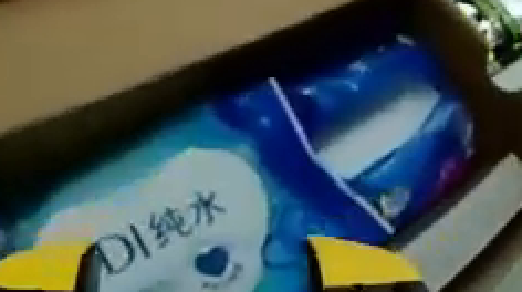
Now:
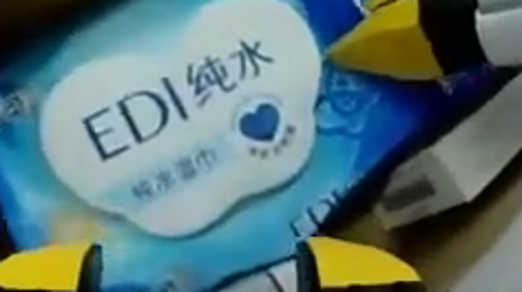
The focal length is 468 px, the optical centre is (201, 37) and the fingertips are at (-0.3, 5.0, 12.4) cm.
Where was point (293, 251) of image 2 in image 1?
out of view
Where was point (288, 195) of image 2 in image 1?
out of view
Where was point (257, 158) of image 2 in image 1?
[209, 289]
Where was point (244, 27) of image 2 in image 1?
[201, 182]
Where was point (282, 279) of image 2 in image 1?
out of view
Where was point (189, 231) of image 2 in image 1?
out of view
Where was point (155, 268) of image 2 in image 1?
out of view
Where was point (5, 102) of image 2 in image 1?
[1, 239]
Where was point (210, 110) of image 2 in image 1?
[169, 251]
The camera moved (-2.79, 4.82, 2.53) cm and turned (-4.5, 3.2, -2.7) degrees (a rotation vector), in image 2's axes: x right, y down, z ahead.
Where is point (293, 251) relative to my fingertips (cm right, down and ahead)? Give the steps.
Same point in image 1: out of view, so can't triangulate
Depth by eye ≈ 16.0 cm
Right of the camera ≈ 3.4 cm
Down from the camera ≈ 8.0 cm
From the fingertips = (right, down, depth) - fingertips = (3.4, 8.0, 16.0) - (-0.3, 5.0, 12.4) = (3.7, 3.0, 3.6) cm
Between the fingers? no
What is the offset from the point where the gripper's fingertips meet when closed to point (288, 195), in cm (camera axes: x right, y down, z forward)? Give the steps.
Same point in image 1: out of view, so can't triangulate
Depth by eye ≈ 16.7 cm
Right of the camera ≈ 3.3 cm
Down from the camera ≈ 5.9 cm
From the fingertips = (right, down, depth) - fingertips = (3.3, 5.9, 16.7) - (-0.3, 5.0, 12.4) = (3.6, 0.9, 4.3) cm
Between the fingers? no
